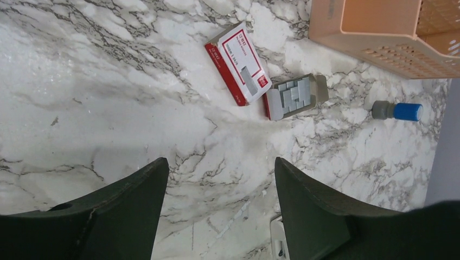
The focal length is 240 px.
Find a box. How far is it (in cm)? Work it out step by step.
Pixel: (230, 49)
Edges: (222, 32), (258, 98)
Apparent span = √((258 − 222)² + (98 − 32)²) = 75 px
Physical span ≈ 6.9 cm
Depth = focal length × physical span ÷ apparent span = 240 × 6.9 ÷ 75 = 22.1 cm
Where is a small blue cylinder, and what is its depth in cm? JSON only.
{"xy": [408, 111], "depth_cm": 35.7}
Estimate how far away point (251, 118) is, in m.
0.253
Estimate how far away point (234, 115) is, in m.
0.240
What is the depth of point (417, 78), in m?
0.446
